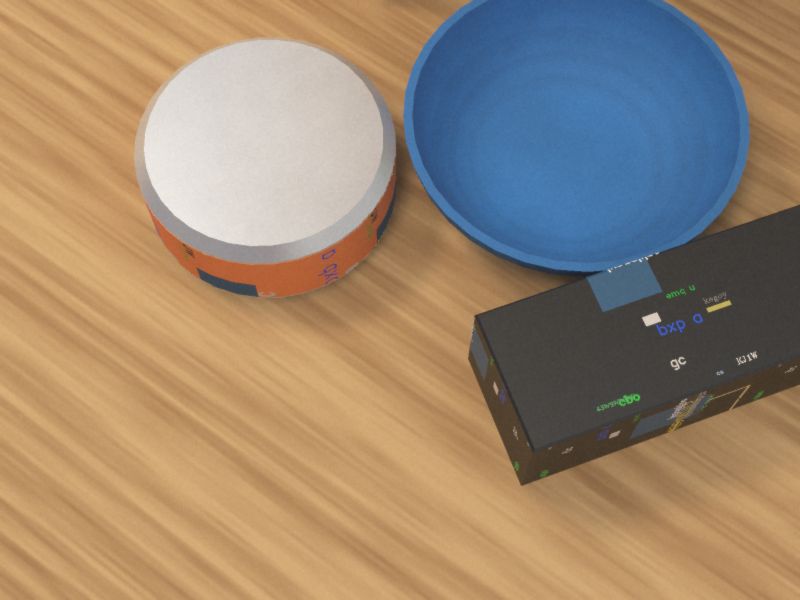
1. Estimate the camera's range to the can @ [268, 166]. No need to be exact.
0.38 m
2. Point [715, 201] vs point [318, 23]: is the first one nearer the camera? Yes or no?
yes
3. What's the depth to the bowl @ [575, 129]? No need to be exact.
0.42 m
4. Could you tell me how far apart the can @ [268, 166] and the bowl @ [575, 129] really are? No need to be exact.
0.11 m
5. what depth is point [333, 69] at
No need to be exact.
0.40 m
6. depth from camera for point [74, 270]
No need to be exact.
0.41 m
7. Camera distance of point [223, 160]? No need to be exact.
0.38 m
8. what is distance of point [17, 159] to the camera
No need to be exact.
0.42 m
